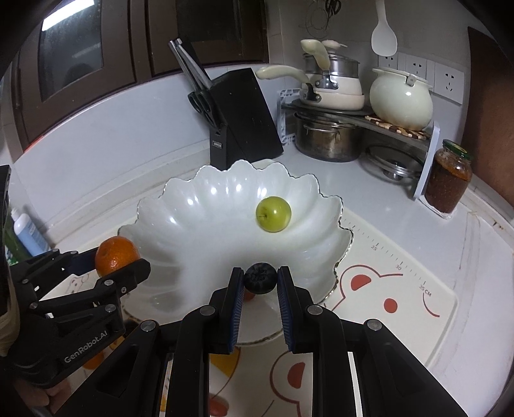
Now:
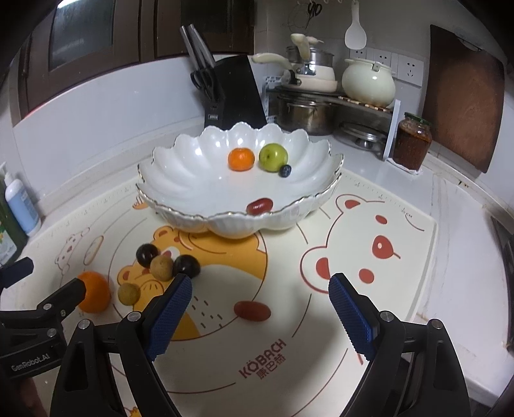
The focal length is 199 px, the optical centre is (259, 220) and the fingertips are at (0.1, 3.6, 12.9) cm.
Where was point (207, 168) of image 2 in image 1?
[200, 221]
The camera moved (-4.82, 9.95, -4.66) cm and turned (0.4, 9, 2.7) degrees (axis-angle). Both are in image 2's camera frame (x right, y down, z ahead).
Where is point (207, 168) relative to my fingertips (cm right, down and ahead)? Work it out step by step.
Same point in image 1: (200, 221)
Lens distortion: small
With the camera's turn undone = (200, 221) rotated by (-0.4, -9, -2.7) degrees = (164, 226)
Disparity in y = 226 - 168 = 58 px
Pixels from centre = 226 - 220 = 6 px
Depth = (focal length * move down - pixels from centre * move ahead) / disparity = (199 * 9.95 - 6 * (-4.66)) / 58 = (1980.05 - (-27.96)) / 58 = 2008.01 / 58 = 34.6 cm
Right of the camera ~ -9.7 cm
Down from the camera ~ -9.7 cm
Offset = (right, down, depth) - fingertips = (-9.7, -9.7, 34.6) - (0.1, 3.6, 12.9) = (-9.8, -13.3, 21.7) cm
Between the fingers? no
